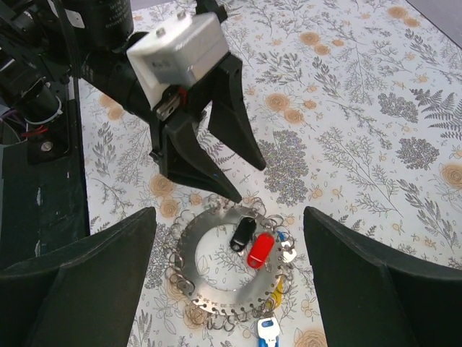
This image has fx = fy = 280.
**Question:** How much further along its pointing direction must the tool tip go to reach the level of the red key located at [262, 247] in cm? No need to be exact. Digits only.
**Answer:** 8

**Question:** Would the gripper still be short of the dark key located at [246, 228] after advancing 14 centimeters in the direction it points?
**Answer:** No

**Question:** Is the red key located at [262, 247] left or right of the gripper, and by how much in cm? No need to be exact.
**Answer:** 4 to the right

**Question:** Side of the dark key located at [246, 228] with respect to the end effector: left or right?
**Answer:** right

